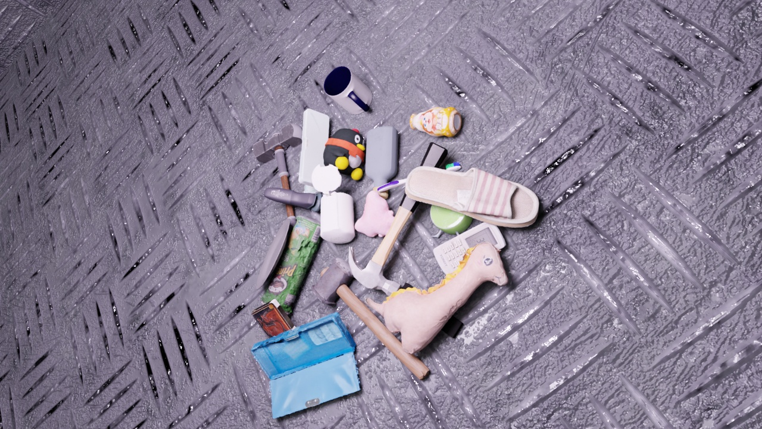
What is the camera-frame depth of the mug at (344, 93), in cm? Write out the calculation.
Edges: (329, 73), (369, 110)
Physical span parallel to the image plane ≈ 13.1 cm
Span in pixels = √((369 − 329)² + (110 − 73)²) = 54 px
Focal length ≈ 550 px
Depth = focal length × physical span / span in pixels = 550 × 13.1 / 54 = 133.4 cm
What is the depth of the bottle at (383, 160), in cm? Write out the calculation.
Edges: (381, 126), (380, 186)
Physical span parallel to the image plane ≈ 13.4 cm
Span in pixels = √((381 − 380)² + (186 − 126)²) = 60 px
Depth = focal length × physical span / span in pixels = 550 × 13.4 / 60 = 122.8 cm
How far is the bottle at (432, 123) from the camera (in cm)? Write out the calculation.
Edges: (409, 121), (461, 121)
Physical span parallel to the image plane ≈ 11.4 cm
Span in pixels = 461 − 409 = 52 px
Depth = focal length × physical span / span in pixels = 550 × 11.4 / 52 = 120.6 cm
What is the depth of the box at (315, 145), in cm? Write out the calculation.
Edges: (317, 111), (311, 192)
Physical span parallel to the image plane ≈ 20.2 cm
Span in pixels = √((317 − 311)² + (192 − 111)²) = 81 px
Depth = focal length × physical span / span in pixels = 550 × 20.2 / 81 = 137.2 cm
